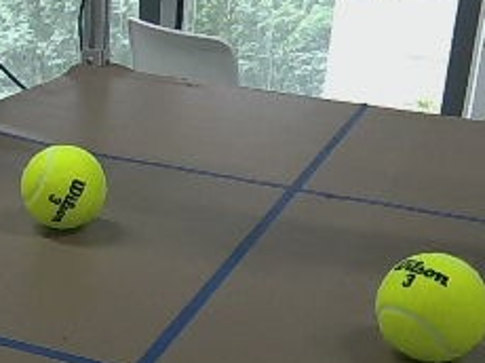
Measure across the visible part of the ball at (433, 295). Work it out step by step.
True span ≈ 6.8 cm
Edges: (433, 252), (433, 361)
Span in the image = 361 - 252 = 109 px
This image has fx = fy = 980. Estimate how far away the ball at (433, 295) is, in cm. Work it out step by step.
Distance from the camera = focal length · true span / span in the image = 980 · 6.8 / 109 = 61.1 cm
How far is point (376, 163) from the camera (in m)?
1.021
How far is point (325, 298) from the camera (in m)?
0.701
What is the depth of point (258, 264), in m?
0.750
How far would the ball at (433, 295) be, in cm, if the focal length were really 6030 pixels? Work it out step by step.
Distance from the camera = focal length · true span / span in the image = 6030 · 6.8 / 109 = 376.2 cm
